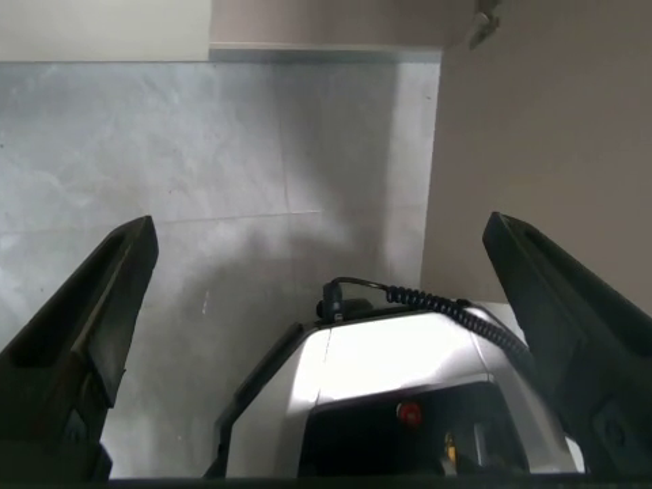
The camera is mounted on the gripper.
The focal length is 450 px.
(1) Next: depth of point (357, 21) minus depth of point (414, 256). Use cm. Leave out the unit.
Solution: -14.0
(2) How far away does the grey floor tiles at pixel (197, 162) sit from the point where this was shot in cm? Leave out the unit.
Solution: 73.0
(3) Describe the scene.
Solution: Two dark gripper jaws frame a view down onto a grey tiled floor. Below is a white and black machine with a coiled black cable and a small round red part. A plain beige surface stands on the right, with a small metal fitting near its top.
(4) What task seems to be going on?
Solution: Possibly moving near a door or panel
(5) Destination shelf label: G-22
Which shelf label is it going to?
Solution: It is going to shelf label G-22.
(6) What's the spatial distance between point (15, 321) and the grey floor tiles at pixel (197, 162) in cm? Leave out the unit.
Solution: 37.7
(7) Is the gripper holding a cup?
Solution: No, there is no cup between the jaws.
